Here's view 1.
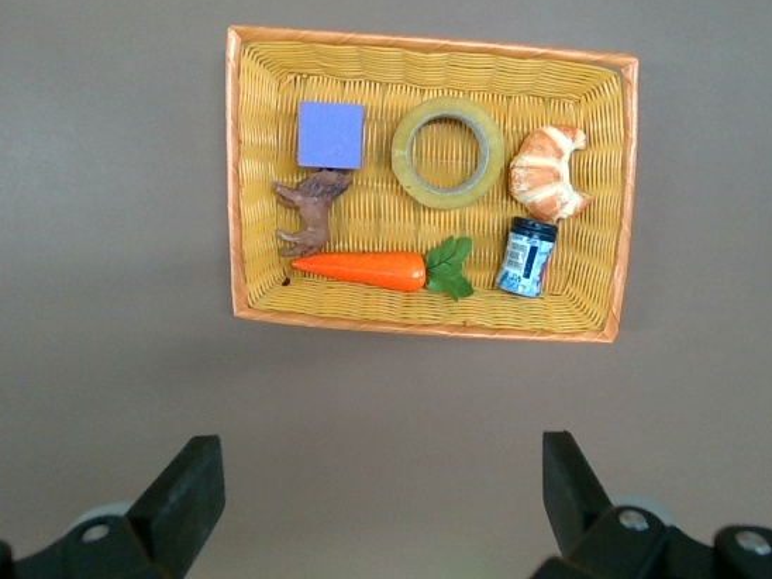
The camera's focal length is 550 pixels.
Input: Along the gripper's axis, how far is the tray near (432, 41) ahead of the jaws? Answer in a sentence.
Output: That'd be 36.5 cm.
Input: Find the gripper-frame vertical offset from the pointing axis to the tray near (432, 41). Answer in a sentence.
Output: Nudge it 20.5 cm up.
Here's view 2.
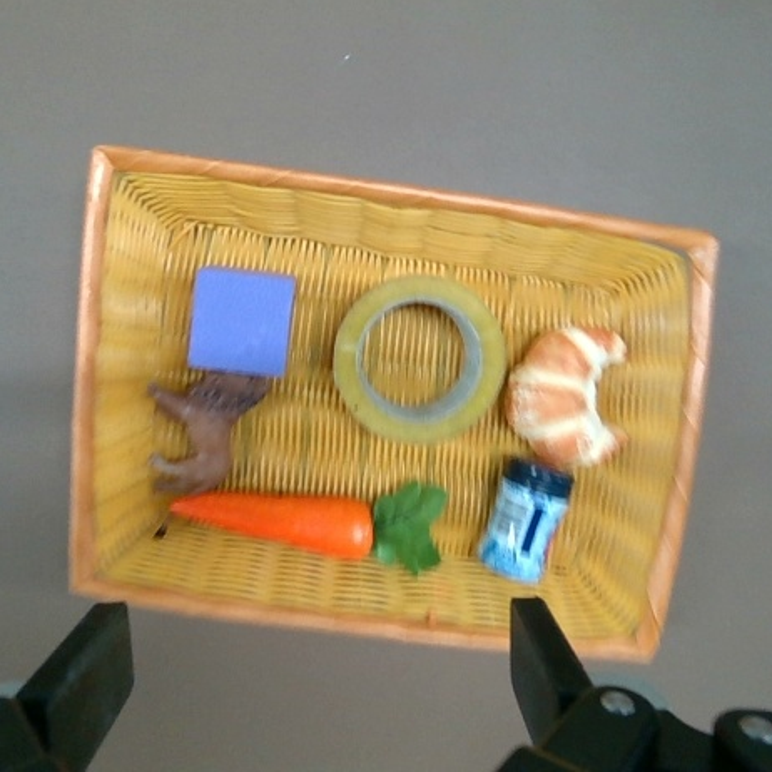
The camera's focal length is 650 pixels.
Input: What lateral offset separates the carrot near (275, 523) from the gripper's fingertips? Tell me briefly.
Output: Roughly 4.8 cm left.
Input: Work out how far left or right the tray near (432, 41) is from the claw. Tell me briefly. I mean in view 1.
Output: Roughly 2.5 cm right for the tray near (432, 41).
